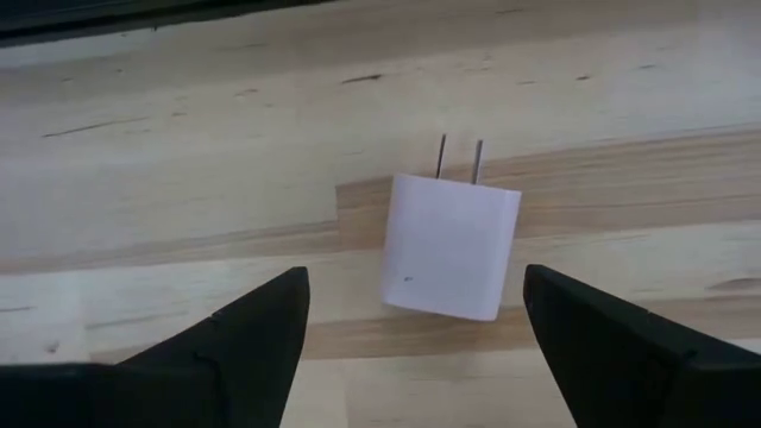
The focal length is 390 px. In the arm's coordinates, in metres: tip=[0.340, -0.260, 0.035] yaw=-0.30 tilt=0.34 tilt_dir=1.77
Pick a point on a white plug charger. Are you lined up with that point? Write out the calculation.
White plug charger: pixel (450, 247)
Spot straight below the gripper: (428, 267)
Gap right in the image ≈ 0.007 m
Gap up in the image ≈ 0.006 m
Image right, in the arm's axes = (cos(yaw), sin(yaw)) = (cos(-0.30), sin(-0.30)) = (0.955, -0.296)
Image up, in the arm's axes = (-sin(yaw), cos(yaw)) = (0.296, 0.955)
Move = gap right * image right + gap up * image up = 0.007 * (0.955, -0.296) + 0.006 * (0.296, 0.955) = (0.008, 0.004) m
Goal = tip + move = (0.340, -0.260) + (0.008, 0.004) = (0.348, -0.256) m
Length of the move = sqrt(0.008^2 + 0.004^2) = 0.009 m
Lined up (within 0.02 m)? 0.009 < 0.02, so yes
